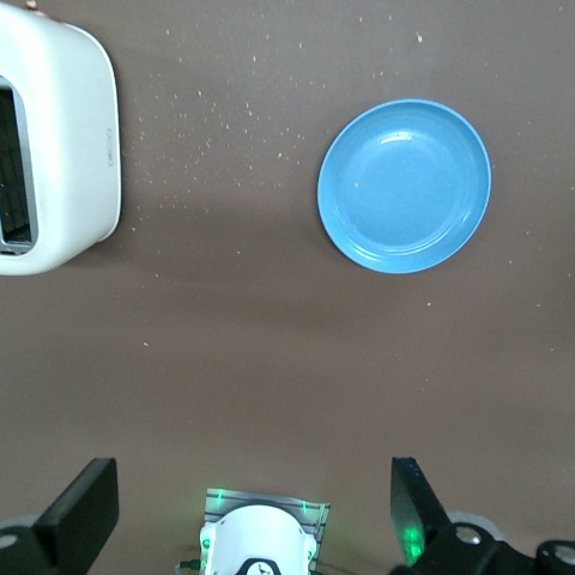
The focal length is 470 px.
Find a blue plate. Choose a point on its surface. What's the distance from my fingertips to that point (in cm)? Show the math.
Where the fingertips would meet: at (256, 468), depth ≈ 16.4 cm
Blue plate: at (405, 179), depth ≈ 54.2 cm
Ahead = object depth - fingertip depth = 54.2 - 16.4 = 37.8 cm
Right of the fingertips ≈ 15.0 cm
Down from the fingertips ≈ -19.5 cm
Distance = sqrt(ahead^2 + right^2 + down^2) = sqrt(37.8^2 + 15.0^2 + (-19.5)^2) = 45.1 cm
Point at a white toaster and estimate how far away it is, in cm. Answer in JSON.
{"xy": [30, 77], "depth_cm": 35.9}
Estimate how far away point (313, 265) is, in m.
0.59
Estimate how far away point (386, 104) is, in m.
0.49
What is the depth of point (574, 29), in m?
0.49
